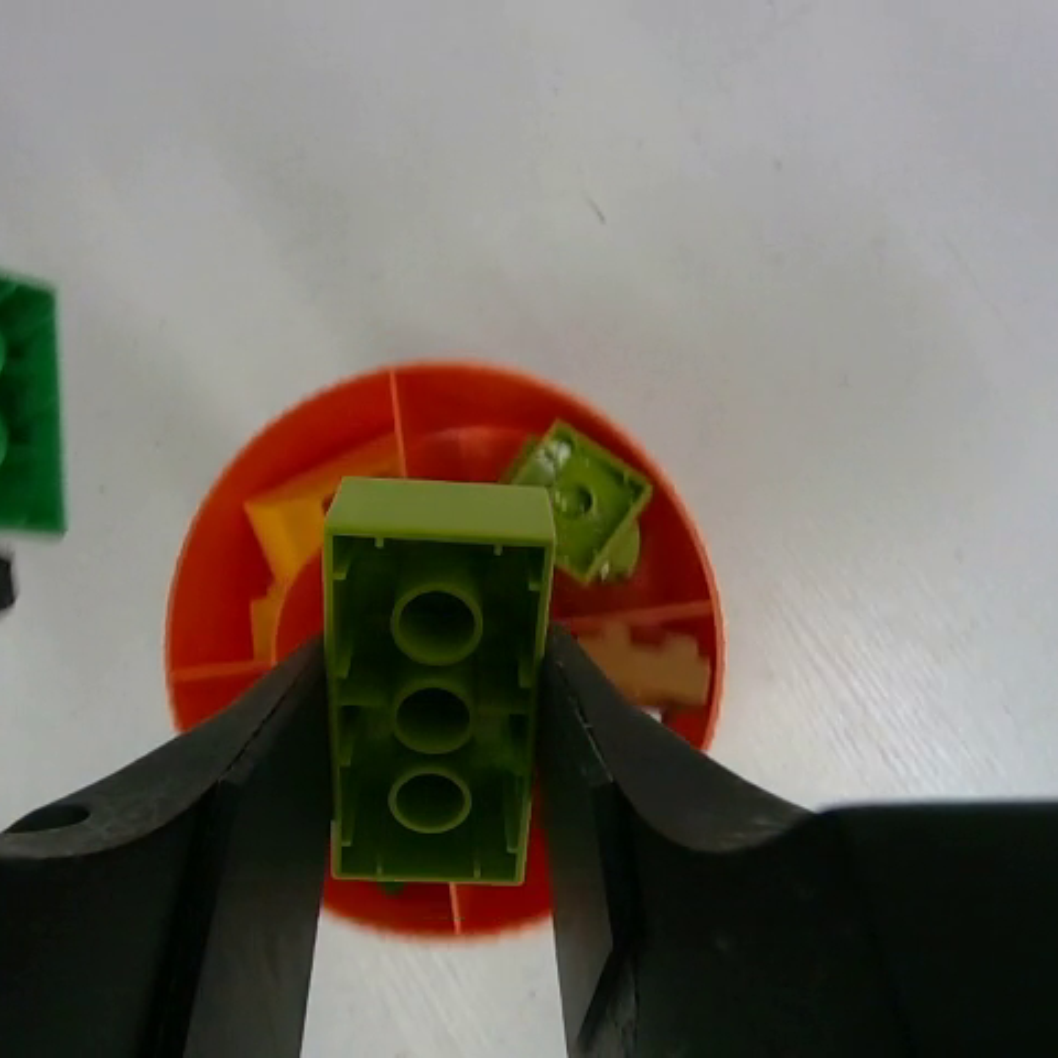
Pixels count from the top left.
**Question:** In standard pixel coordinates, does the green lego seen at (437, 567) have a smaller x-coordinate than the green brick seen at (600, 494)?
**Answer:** yes

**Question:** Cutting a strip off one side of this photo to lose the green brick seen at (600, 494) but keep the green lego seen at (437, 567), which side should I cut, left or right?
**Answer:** right

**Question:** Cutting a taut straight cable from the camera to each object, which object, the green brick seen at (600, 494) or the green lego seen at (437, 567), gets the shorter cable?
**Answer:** the green lego

